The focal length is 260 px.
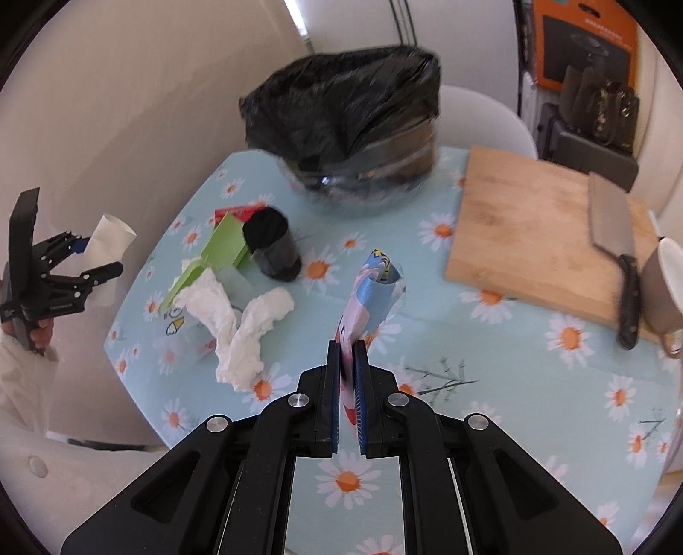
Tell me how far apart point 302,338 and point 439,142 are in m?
0.418

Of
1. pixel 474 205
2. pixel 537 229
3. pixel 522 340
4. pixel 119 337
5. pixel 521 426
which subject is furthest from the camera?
pixel 119 337

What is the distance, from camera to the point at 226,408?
10.34 inches

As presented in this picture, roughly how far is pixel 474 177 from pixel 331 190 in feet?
0.648

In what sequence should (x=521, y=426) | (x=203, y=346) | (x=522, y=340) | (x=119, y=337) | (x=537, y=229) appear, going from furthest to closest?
(x=119, y=337), (x=203, y=346), (x=537, y=229), (x=522, y=340), (x=521, y=426)

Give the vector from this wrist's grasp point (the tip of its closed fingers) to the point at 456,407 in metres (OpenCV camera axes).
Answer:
(0.103, 0.075, 0.073)

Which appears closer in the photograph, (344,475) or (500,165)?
(344,475)

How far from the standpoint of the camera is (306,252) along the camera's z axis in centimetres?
34.2

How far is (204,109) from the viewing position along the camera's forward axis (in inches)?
20.50

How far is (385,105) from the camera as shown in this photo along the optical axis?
17.7 cm

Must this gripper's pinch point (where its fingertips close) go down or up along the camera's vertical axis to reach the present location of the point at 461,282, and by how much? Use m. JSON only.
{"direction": "up", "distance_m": 0.038}

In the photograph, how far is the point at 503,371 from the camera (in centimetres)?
20.3

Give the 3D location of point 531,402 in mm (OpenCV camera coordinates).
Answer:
(177, 110, 178)

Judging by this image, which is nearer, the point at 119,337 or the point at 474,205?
the point at 474,205

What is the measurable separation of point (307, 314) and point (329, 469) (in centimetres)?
17.1

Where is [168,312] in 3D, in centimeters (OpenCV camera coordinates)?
(-20.6, 3.4, 26.6)

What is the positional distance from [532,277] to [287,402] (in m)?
0.264

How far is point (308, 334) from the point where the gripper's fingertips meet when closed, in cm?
15.8

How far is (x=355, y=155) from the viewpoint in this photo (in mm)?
241

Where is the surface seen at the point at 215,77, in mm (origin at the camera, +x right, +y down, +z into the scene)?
(-351, -578, 503)

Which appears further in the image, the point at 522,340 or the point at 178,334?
the point at 178,334

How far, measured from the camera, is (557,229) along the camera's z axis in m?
0.232

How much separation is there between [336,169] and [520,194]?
0.240 meters

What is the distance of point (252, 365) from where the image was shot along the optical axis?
0.262m

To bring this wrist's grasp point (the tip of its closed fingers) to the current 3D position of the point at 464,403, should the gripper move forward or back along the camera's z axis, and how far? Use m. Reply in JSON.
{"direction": "forward", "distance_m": 0.072}

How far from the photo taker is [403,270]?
0.944 feet

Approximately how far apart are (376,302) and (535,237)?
254 mm
